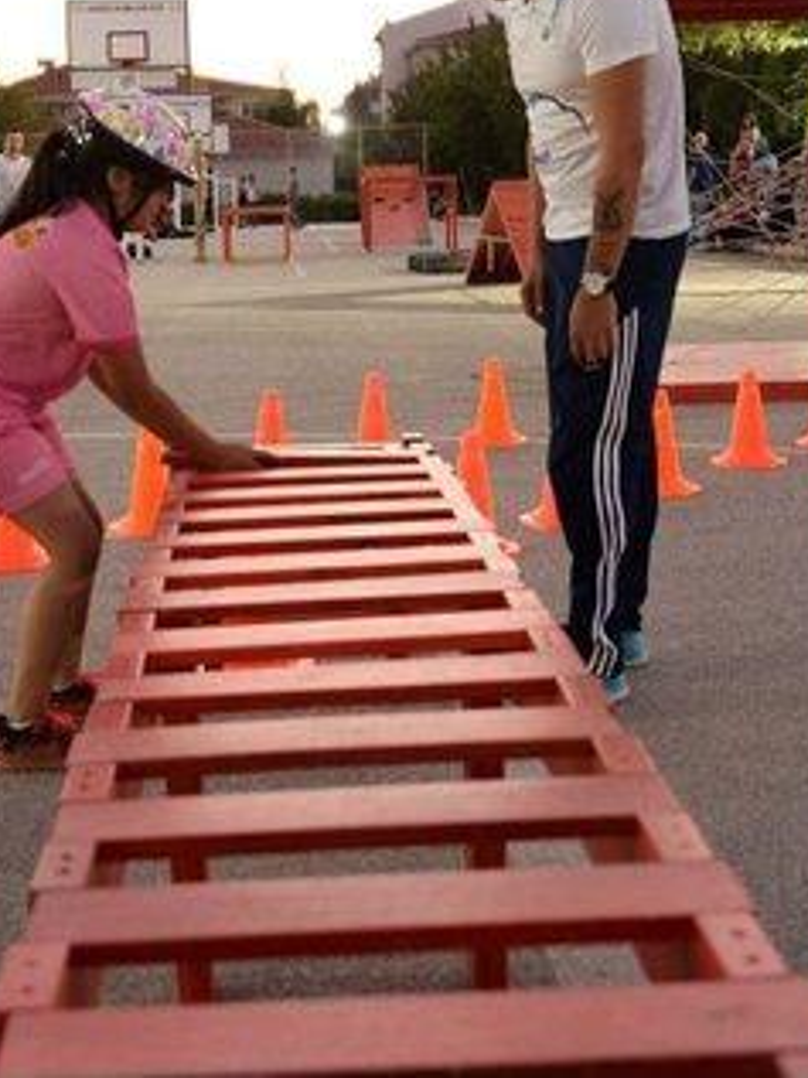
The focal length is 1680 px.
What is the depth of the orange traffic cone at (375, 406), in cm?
787.1
